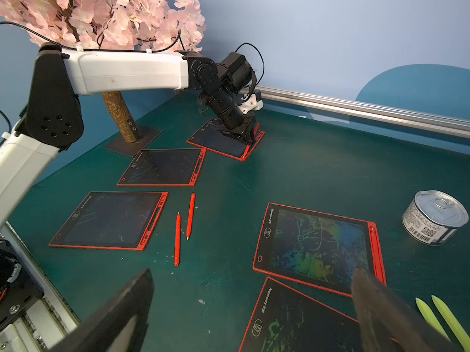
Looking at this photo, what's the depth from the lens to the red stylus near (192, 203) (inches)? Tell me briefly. Roughly 19 in from the viewpoint.
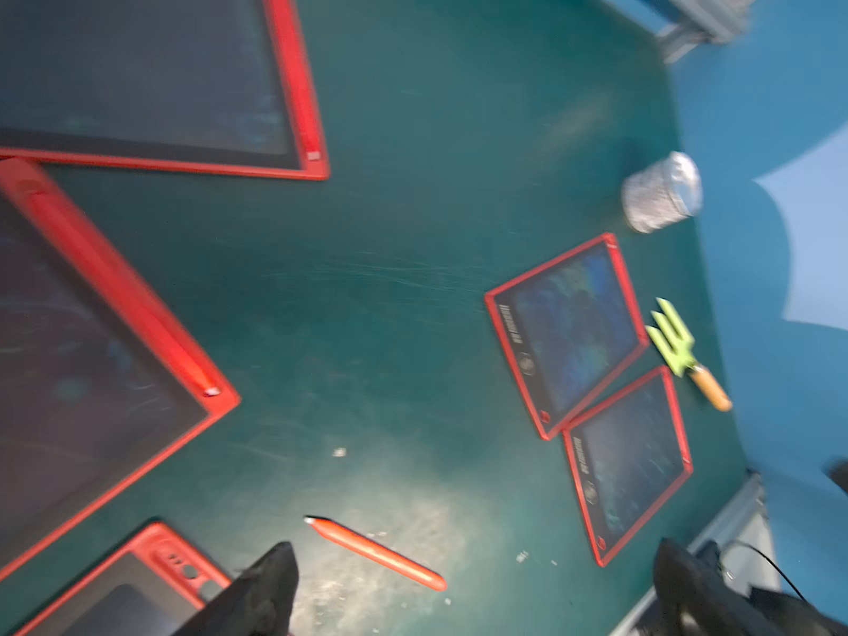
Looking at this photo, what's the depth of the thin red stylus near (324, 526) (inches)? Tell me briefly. Roughly 9 in from the viewpoint.
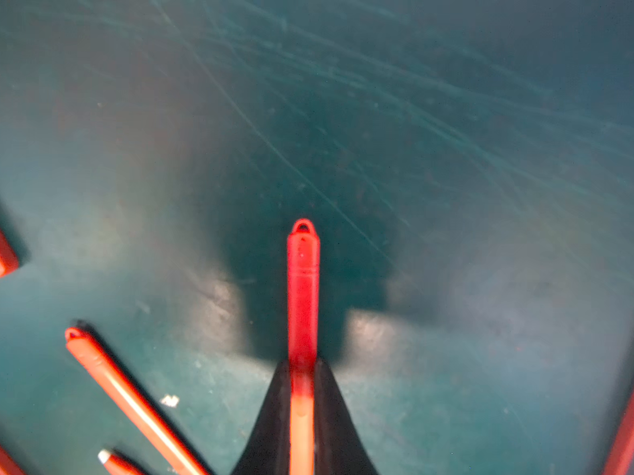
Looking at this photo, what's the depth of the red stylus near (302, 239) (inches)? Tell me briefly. Roughly 3 in from the viewpoint.
